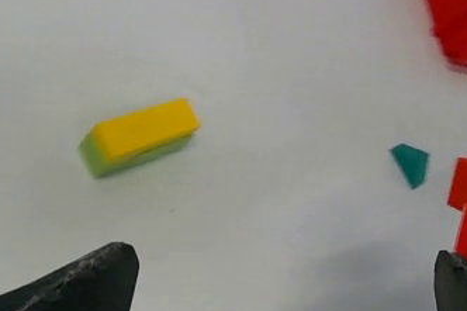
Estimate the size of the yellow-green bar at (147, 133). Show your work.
Actual size ~ 8.4 cm
Edges: (83, 156), (197, 116)
Size in the image = sqrt((197 - 83)**2 + (156 - 116)**2) = 121 px
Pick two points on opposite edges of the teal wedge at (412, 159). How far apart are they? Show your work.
Actual size ~ 4.3 cm
Edges: (403, 144), (424, 179)
Size in the image = sqrt((424 - 403)**2 + (179 - 144)**2) = 41 px
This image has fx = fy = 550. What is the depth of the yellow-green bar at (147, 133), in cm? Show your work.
Depth = focal length * actual size / size in the image = 550 * 8.4 / 121 = 38.2 cm
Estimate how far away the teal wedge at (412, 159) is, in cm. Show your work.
Depth = focal length * actual size / size in the image = 550 * 4.3 / 41 = 57.7 cm
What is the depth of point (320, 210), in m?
0.498
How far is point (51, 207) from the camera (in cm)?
35.7
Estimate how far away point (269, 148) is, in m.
0.489
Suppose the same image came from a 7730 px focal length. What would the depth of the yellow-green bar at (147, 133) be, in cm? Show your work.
Depth = focal length * actual size / size in the image = 7730 * 8.4 / 121 = 536.6 cm
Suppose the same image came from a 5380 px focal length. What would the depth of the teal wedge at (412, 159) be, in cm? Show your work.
Depth = focal length * actual size / size in the image = 5380 * 4.3 / 41 = 564.2 cm
